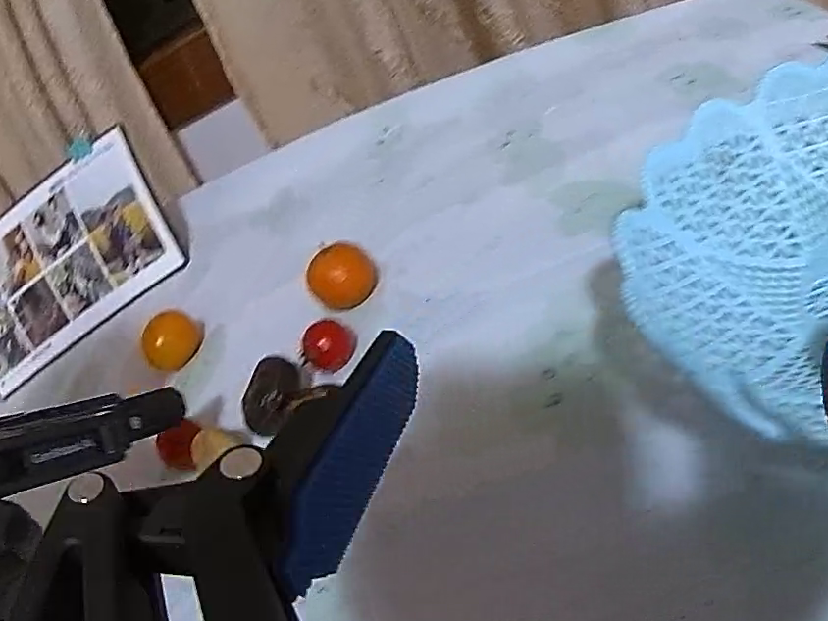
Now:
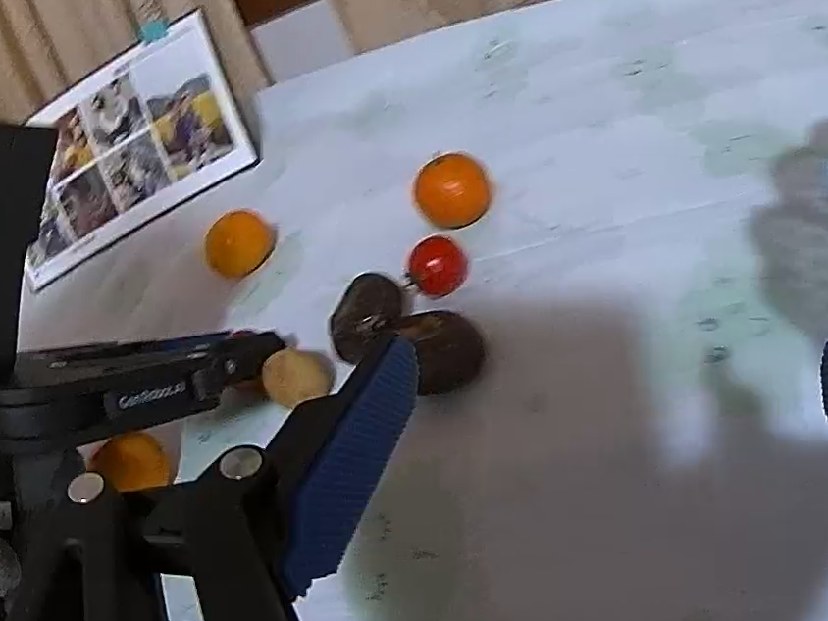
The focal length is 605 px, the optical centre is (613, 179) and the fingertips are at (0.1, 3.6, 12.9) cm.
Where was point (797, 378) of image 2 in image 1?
[622, 416]
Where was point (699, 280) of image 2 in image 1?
[543, 334]
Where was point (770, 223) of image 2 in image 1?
[608, 275]
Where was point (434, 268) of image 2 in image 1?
[323, 347]
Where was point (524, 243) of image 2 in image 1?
[402, 317]
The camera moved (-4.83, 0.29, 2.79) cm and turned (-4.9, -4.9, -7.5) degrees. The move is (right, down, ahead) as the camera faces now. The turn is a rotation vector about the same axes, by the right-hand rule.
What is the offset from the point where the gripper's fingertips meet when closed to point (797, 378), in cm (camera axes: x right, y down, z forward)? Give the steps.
In image 1: (622, 416)
Lens distortion: too large to triangulate
Depth by eye ~ 18.0 cm
Right of the camera ~ 5.9 cm
Down from the camera ~ 6.4 cm
Offset = (right, down, depth) - fingertips = (5.9, 6.4, 18.0) - (0.1, 3.6, 12.9) = (5.8, 2.8, 5.1) cm
Between the fingers? no
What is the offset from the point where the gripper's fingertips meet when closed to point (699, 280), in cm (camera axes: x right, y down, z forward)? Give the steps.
In image 1: (543, 334)
Lens distortion: small
Corrected for the turn = (543, 334) rotated by (4.9, 4.9, 7.5) degrees = (580, 272)
Parallax in x = 580 - 699 = -119 px
Pixels from centre = 580 - 613 = -33 px
Depth = (focal length * move right - pixels from centre * move ahead) / parallax = (605 * (-4.83) - (-33) * 2.79) / (-119) = (-2922.15 - (-92.07)) / (-119) = -2830.08 / (-119) = 23.8 cm
Right of the camera = (x - centre x) * depth / focal length = (699 - 613) * 23.8 / 605 = 3.4 cm
Down from the camera = (y - centre y) * depth / focal length = (280 - 179) * 23.8 / 605 = 4.0 cm
Offset = (right, down, depth) - fingertips = (3.4, 4.0, 23.8) - (0.1, 3.6, 12.9) = (3.3, 0.4, 10.9) cm
Between the fingers? no
